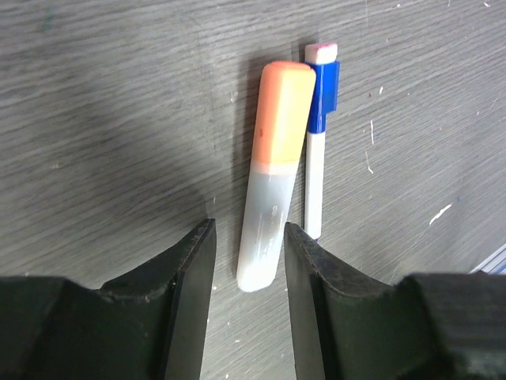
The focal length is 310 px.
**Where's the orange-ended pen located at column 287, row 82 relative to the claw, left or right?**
Easy: right.

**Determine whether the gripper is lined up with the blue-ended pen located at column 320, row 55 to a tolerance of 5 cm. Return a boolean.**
false

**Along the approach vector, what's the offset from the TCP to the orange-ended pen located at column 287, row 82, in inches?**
About 1.1 in.

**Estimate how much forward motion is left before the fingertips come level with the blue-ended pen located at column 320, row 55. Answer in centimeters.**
About 4.4 cm, forward only.

